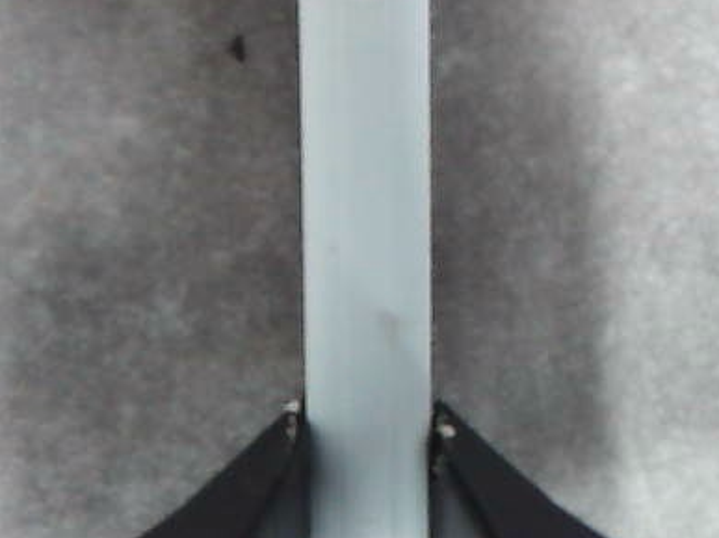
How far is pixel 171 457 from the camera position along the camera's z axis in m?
0.13

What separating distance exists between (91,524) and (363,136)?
72 mm

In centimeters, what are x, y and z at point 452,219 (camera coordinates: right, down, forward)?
(1.5, -0.8, 13.8)

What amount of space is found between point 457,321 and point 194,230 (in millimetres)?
45

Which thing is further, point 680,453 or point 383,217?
point 680,453

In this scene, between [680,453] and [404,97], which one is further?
[680,453]

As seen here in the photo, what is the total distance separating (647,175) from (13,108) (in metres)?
0.10

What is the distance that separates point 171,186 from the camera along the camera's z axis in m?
0.13

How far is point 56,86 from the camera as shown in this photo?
5.17 inches

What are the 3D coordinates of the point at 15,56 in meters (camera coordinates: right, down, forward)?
(-0.053, -0.033, 0.131)

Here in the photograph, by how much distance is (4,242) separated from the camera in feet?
0.42

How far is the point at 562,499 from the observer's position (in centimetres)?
13.9

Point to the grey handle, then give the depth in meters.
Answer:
[359, 243], 0.114 meters

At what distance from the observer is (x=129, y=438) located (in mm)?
131

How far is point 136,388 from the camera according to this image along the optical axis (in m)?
0.13

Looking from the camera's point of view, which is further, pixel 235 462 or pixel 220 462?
pixel 220 462

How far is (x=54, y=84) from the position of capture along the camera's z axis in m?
0.13

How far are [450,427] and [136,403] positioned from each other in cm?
4.9
